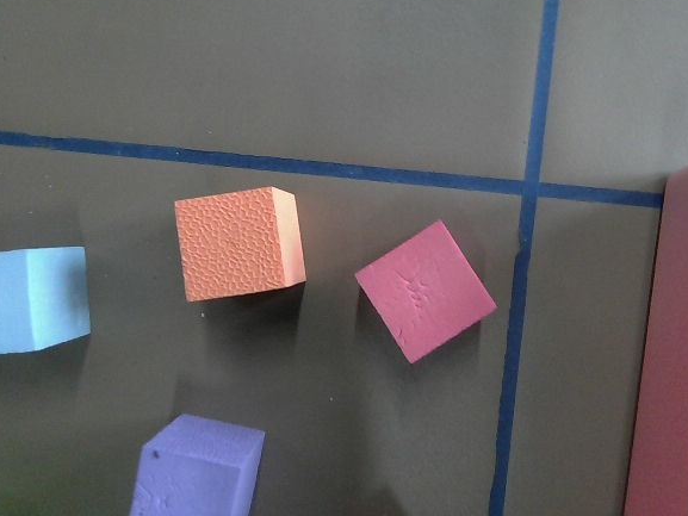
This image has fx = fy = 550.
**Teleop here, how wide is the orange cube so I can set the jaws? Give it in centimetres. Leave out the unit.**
7.7

